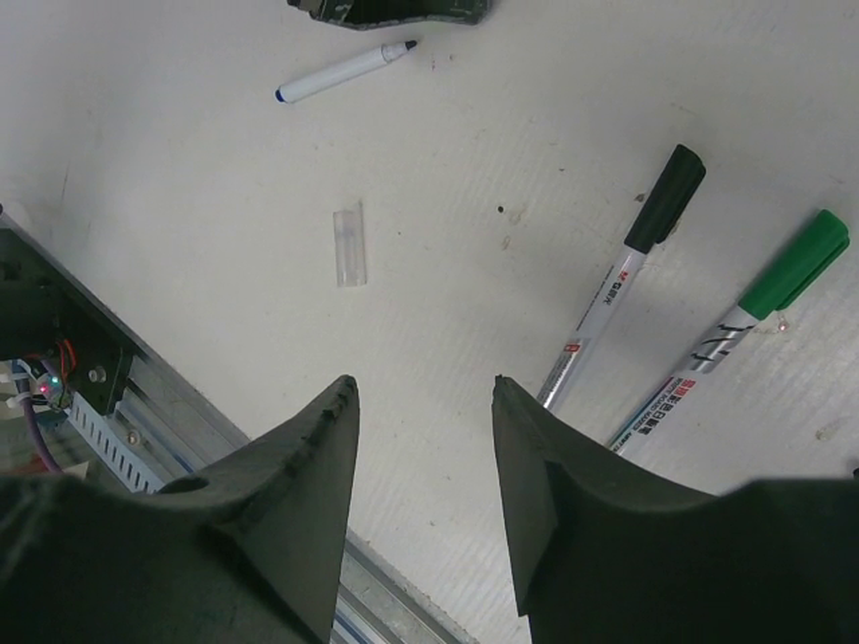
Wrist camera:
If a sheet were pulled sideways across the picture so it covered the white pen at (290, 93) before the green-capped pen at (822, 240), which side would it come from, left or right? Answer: left
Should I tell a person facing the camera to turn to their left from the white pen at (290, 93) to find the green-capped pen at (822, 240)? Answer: yes
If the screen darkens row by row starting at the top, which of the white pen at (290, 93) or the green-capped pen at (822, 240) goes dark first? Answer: the white pen
